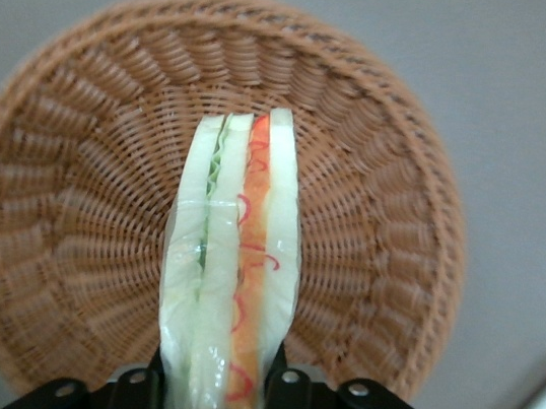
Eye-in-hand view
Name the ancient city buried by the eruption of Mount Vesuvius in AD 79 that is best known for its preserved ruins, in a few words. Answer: Pompeii
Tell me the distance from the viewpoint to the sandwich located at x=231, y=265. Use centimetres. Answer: 14.2 centimeters from the camera.
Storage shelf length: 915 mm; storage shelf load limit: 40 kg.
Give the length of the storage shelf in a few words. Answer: 915 mm
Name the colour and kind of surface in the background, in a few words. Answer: plain grey surface
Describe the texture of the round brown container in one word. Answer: woven
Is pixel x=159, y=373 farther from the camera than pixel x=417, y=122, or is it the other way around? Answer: It's pixel x=417, y=122.
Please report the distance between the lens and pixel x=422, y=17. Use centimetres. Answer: Roughly 25.8 centimeters.
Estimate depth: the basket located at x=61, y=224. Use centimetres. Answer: I'd estimate 25.7 centimeters.
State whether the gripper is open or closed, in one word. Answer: open
